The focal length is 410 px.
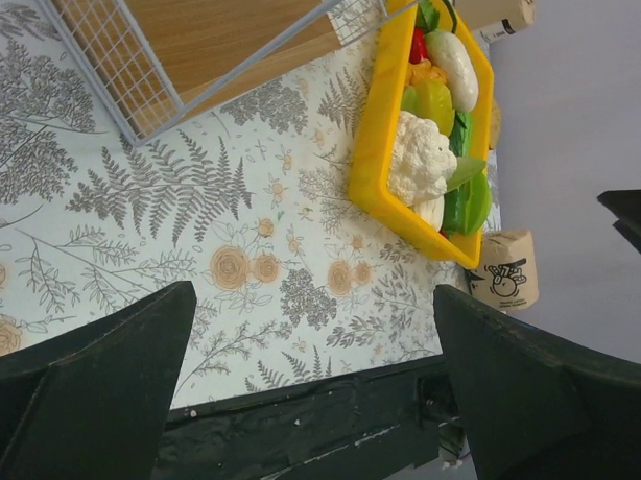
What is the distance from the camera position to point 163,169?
13.05 inches

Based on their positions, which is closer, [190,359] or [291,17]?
[190,359]

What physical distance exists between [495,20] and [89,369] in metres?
0.855

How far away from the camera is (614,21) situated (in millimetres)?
766

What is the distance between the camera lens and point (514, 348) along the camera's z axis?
89 mm

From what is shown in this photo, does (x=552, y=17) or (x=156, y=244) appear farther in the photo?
(x=552, y=17)

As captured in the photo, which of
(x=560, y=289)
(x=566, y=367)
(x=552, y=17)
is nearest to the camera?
(x=566, y=367)

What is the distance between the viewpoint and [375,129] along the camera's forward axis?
486 millimetres

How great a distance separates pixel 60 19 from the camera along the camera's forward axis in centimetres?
28.0

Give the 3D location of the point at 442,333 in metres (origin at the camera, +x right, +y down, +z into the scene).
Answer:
(0.042, 0.032, 0.140)

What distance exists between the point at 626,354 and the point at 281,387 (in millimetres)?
653

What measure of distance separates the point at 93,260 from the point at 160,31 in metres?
0.190

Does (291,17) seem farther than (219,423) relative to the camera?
Yes

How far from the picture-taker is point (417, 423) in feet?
1.808

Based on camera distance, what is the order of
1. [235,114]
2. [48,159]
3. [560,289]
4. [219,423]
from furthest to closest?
[560,289] → [235,114] → [219,423] → [48,159]

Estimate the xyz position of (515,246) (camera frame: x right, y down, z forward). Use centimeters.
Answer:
(29.5, 1.0, 62.0)

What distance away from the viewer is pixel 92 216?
290 millimetres

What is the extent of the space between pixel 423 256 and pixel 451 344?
0.486 metres

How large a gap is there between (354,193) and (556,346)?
0.401 m

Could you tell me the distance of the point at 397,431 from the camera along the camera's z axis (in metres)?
0.519

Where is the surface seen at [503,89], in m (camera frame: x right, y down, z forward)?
(0.402, -0.331, 0.898)

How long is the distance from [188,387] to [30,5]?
29.8cm

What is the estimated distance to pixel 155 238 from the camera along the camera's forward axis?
1.055 ft
